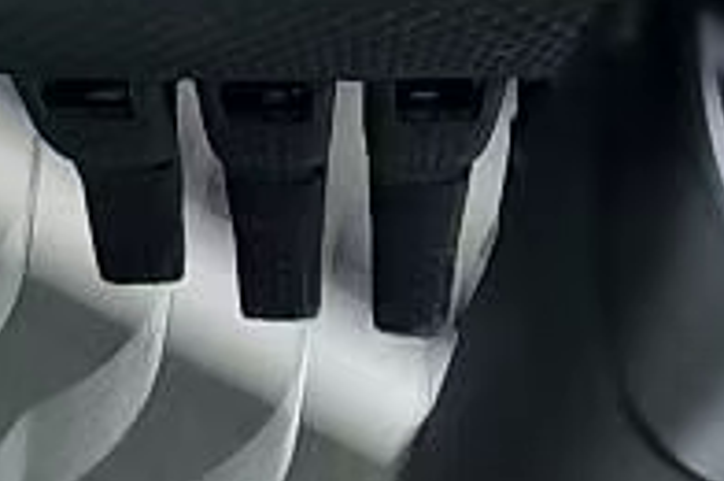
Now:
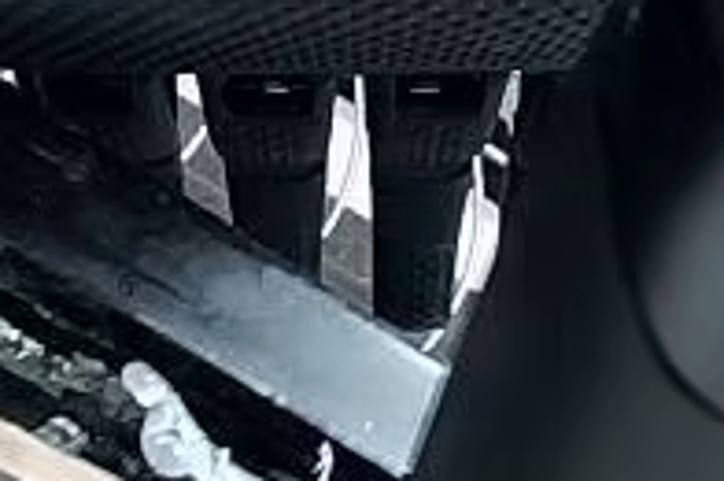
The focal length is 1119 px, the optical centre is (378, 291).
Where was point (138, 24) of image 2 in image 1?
on the gripper
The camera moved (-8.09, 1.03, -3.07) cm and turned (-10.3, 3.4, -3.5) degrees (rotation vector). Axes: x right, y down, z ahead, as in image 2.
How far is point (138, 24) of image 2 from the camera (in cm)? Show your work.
In image 1: it moves with the camera, so can't triangulate
Depth by eye ≈ 9.8 cm
